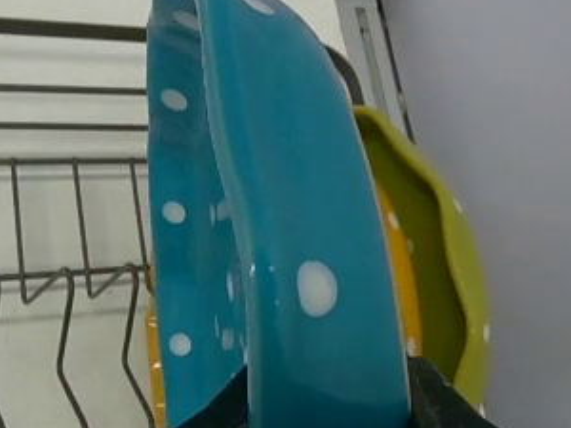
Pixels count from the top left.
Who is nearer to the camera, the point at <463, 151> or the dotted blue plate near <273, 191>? The dotted blue plate near <273, 191>, it seems.
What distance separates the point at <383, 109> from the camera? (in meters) 0.542 meters, roughly.
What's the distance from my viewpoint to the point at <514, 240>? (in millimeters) I'd say 468 millimeters.
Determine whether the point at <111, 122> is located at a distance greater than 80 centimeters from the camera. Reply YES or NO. NO
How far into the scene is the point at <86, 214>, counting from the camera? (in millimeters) Somewhere near 414 millimeters.
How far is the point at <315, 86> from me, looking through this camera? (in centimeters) The point at <315, 86> sits about 12.2 centimeters away.
